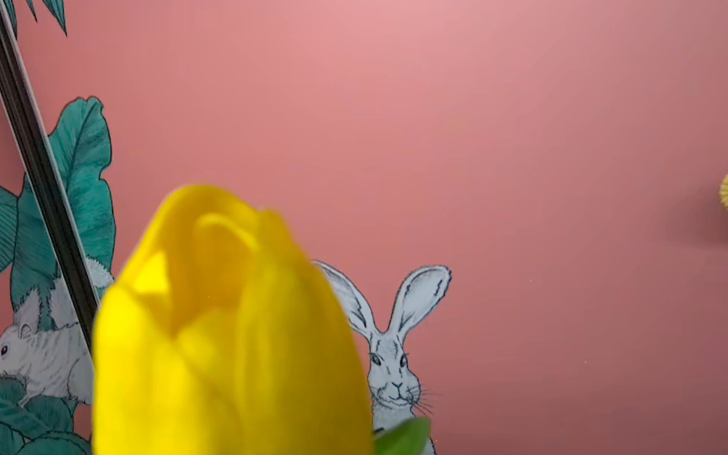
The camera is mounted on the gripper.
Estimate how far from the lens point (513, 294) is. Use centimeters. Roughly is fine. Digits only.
56
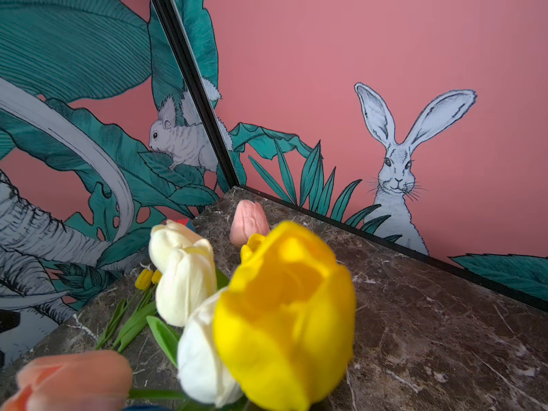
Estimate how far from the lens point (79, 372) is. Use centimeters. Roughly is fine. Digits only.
11
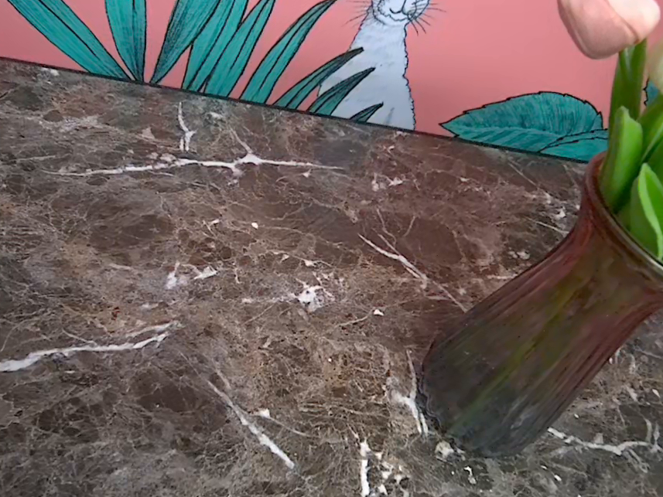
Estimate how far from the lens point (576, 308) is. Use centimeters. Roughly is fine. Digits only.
31
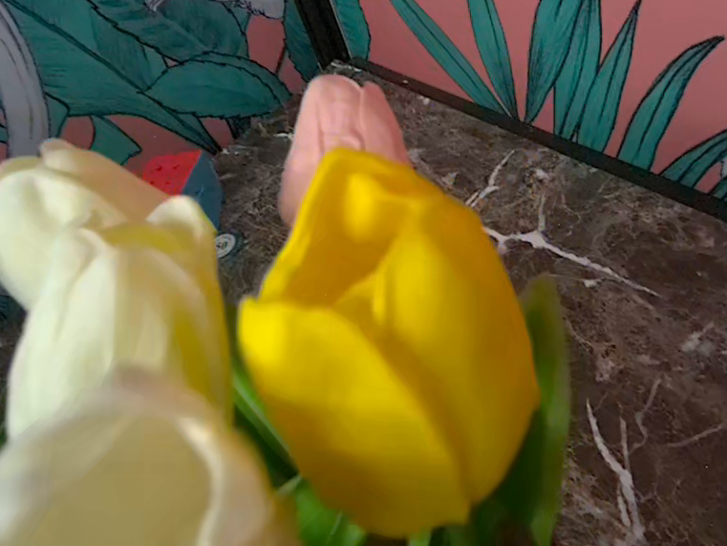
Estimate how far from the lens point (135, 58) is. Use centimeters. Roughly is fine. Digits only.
65
